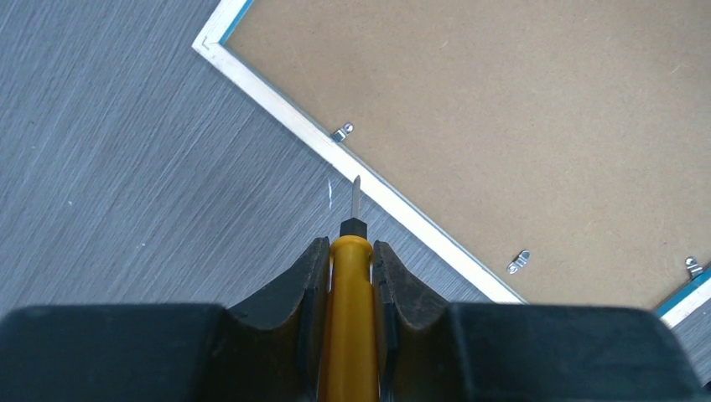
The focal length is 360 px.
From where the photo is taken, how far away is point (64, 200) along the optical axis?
31.7 cm

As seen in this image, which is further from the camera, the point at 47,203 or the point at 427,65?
the point at 47,203

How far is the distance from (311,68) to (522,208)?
0.198 m

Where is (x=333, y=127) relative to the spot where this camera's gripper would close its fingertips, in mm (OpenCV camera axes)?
(-15, -77, 134)

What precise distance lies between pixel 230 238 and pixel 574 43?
31.1 centimetres

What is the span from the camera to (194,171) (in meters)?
0.305

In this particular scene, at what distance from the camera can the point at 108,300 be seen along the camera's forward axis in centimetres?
33.9

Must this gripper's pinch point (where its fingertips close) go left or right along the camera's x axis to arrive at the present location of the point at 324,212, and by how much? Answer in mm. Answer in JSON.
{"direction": "left", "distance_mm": 23}

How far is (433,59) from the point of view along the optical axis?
266 mm

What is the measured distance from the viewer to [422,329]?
0.107 ft

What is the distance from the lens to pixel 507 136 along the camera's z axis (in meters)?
0.276

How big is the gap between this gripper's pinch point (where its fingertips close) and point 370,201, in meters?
0.156

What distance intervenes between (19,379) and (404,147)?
26.8 centimetres

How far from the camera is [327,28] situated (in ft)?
0.872

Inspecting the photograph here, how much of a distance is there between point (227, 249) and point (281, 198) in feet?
0.227

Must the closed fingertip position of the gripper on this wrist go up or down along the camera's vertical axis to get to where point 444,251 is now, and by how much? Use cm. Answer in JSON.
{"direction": "down", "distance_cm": 2.2}

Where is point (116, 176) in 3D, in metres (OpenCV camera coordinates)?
(-0.205, -0.023, 0.309)

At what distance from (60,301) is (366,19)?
14.82 inches

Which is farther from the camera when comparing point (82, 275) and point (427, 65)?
point (82, 275)

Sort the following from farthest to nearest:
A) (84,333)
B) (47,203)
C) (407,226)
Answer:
1. (47,203)
2. (407,226)
3. (84,333)

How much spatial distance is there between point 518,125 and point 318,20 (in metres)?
0.169

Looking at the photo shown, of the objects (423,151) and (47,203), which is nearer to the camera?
(423,151)

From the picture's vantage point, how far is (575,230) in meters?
0.291

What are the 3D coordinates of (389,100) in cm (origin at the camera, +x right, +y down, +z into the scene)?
(2.6, -7.8, 27.5)

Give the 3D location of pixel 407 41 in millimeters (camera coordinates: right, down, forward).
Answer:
(39, -119, 265)

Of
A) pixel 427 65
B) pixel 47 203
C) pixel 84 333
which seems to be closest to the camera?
pixel 84 333

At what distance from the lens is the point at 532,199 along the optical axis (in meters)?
0.287
